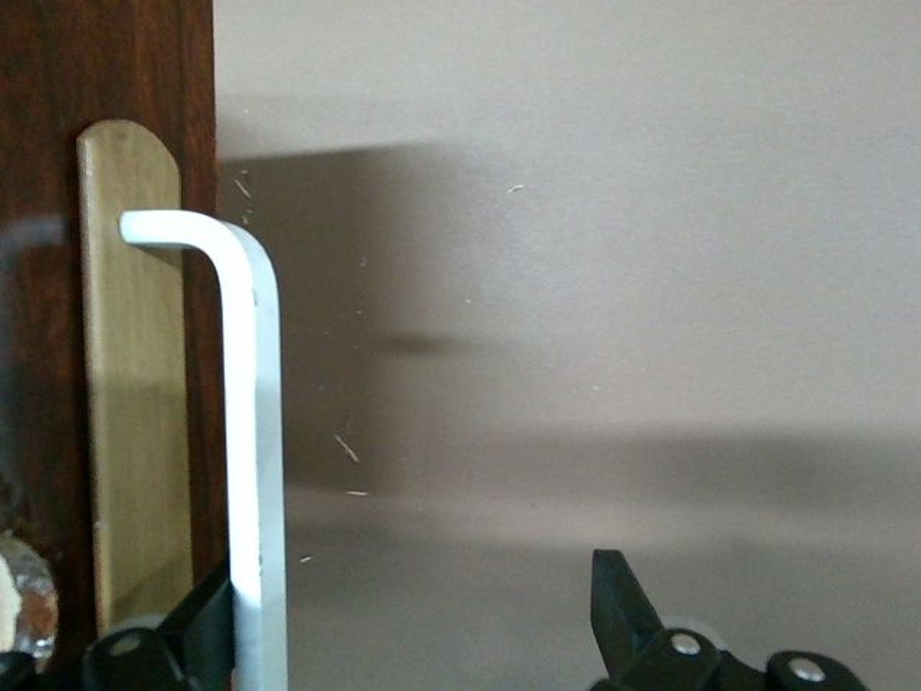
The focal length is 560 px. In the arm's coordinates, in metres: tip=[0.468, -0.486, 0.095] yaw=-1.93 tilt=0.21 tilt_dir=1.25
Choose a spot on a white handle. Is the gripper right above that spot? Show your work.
White handle: at (241, 262)
Where the gripper would land: (490, 461)
Offset right in the image ≈ -0.026 m
Offset up in the image ≈ 0.085 m
Image right, in the arm's axes = (cos(yaw), sin(yaw)) = (cos(-1.93), sin(-1.93)) = (-0.352, -0.936)
Image up, in the arm's axes = (-sin(yaw), cos(yaw)) = (0.936, -0.352)
Move = offset right * image right + offset up * image up = -0.026 * (-0.352, -0.936) + 0.085 * (0.936, -0.352) = (0.089, -0.006) m
Goal = tip + move = (0.468, -0.486) + (0.089, -0.006) = (0.557, -0.492) m
Distance to move = sqrt(0.089^2 + (-0.006)^2) = 0.089 m
Lined up (within 0.02 m)? 0.089 >= 0.02, so no
